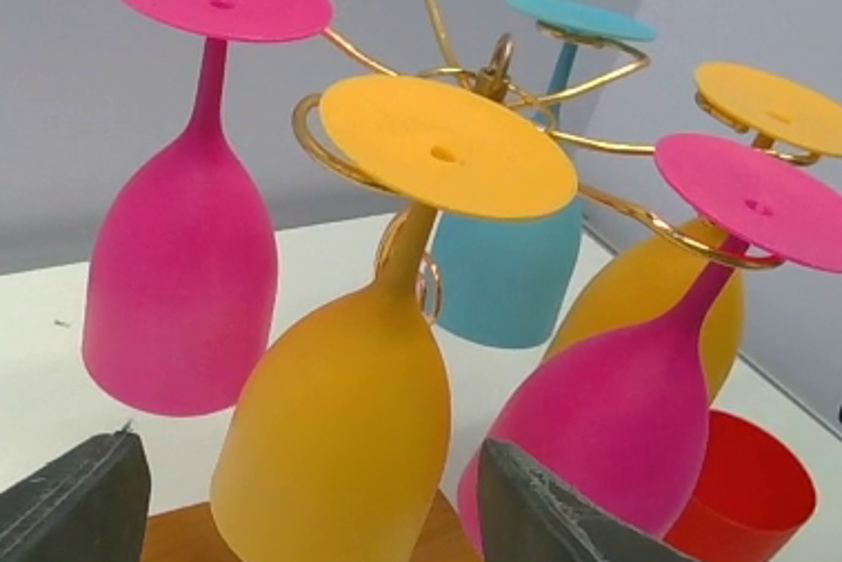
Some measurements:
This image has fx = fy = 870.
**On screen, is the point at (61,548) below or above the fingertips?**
Below.

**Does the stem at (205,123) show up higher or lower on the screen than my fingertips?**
Higher.

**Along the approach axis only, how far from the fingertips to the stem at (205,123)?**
About 0.184 meters.

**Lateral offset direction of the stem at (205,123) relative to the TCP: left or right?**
Left.

